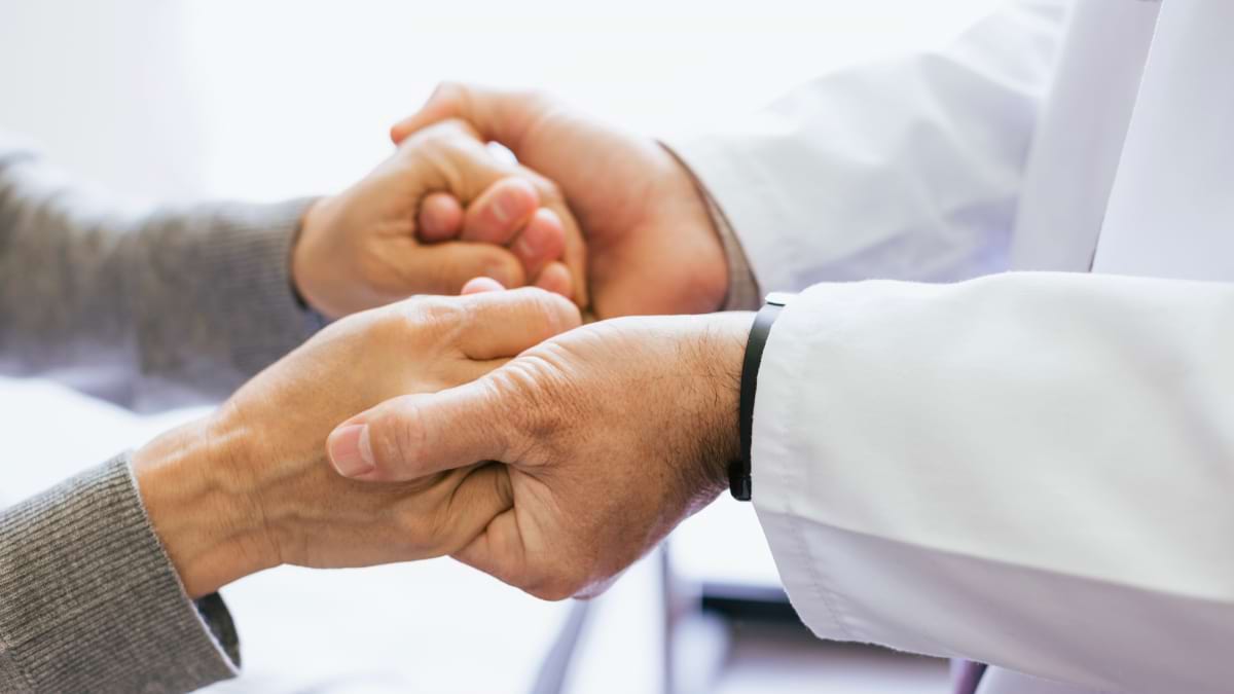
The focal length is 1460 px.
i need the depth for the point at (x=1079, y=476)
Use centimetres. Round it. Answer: Approximately 51 cm.
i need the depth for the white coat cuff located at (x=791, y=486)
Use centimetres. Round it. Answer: Approximately 56 cm.
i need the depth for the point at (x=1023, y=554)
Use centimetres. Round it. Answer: Approximately 52 cm.
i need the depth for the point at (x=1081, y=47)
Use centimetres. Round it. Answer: Approximately 72 cm.
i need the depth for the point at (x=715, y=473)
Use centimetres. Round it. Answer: Approximately 60 cm.
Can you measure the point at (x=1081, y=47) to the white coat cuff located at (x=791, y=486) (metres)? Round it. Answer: About 0.30 m.
